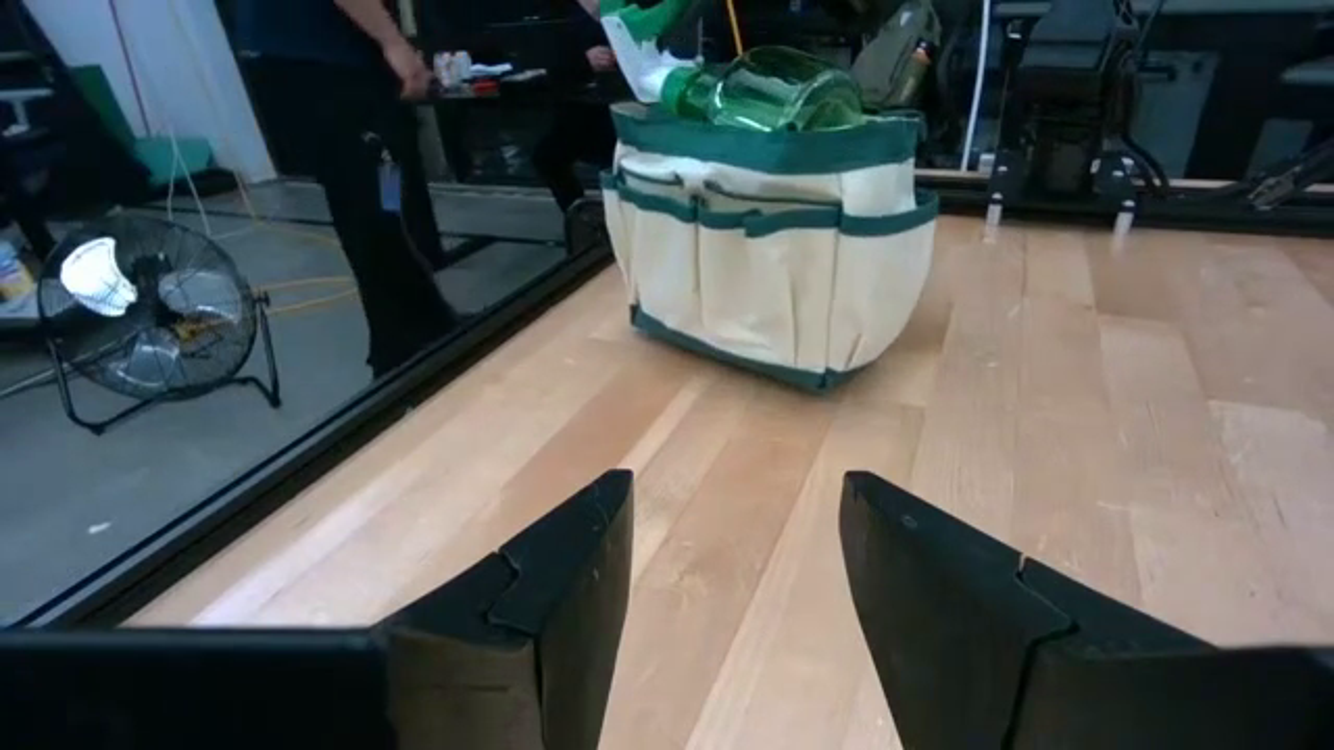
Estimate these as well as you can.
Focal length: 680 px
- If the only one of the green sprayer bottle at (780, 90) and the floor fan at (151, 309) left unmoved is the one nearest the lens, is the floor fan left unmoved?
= no
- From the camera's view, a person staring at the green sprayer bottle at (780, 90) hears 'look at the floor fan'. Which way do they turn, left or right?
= left
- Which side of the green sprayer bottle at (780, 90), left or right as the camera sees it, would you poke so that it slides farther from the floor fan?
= left
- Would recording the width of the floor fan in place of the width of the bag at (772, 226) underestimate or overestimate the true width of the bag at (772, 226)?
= overestimate
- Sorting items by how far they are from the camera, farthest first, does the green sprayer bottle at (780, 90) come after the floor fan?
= yes
